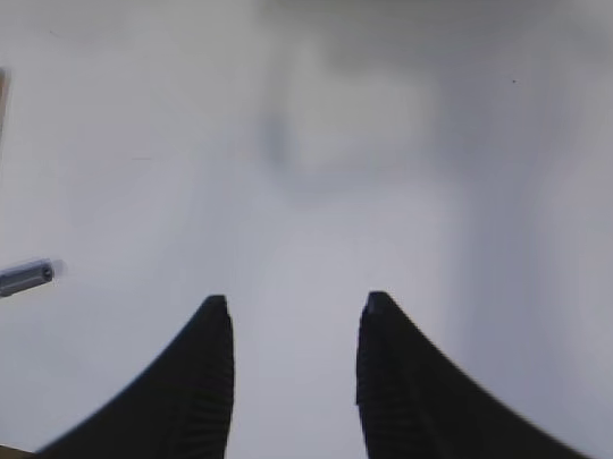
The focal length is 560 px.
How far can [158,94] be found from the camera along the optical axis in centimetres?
32.8

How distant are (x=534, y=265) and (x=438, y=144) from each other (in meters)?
0.085

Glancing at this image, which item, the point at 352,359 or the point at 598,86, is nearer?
the point at 598,86

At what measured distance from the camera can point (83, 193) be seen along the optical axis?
347 mm

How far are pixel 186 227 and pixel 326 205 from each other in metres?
0.087

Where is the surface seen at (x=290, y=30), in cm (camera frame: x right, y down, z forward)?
(-0.9, -11.3, 31.0)

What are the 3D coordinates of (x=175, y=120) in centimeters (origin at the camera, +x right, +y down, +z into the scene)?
(-7.9, -6.5, 33.0)

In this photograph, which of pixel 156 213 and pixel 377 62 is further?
pixel 156 213

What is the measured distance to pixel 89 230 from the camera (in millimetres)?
351

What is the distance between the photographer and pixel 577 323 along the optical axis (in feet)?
1.035

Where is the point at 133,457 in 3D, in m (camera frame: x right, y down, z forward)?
(-0.020, 0.026, 0.066)

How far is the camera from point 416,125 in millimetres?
309

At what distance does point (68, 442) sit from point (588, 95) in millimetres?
301

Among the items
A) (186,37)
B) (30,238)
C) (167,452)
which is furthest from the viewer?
(30,238)

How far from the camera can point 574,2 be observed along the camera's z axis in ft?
0.940

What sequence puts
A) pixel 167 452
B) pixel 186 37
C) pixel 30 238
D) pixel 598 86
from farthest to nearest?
pixel 30 238, pixel 186 37, pixel 598 86, pixel 167 452

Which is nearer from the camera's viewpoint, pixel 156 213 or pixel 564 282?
pixel 564 282

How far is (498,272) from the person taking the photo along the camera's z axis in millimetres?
317

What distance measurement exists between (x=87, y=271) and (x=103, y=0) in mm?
167

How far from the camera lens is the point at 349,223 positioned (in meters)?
0.325

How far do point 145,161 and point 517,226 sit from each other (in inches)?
8.63

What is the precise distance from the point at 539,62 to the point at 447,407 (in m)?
0.265

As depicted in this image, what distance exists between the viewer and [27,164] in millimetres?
349
